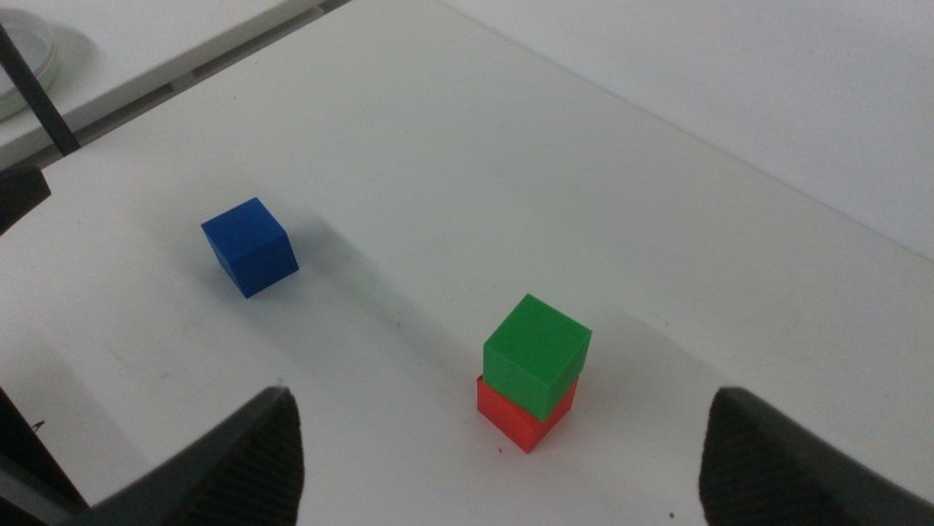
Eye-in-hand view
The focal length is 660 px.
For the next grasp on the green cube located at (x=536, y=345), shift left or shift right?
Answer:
Should be right.
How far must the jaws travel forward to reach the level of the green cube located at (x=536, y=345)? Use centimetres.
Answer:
26.0 centimetres in the pointing direction.
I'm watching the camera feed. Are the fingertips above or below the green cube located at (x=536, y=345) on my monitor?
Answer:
In the image, the fingertips are below the green cube located at (x=536, y=345).
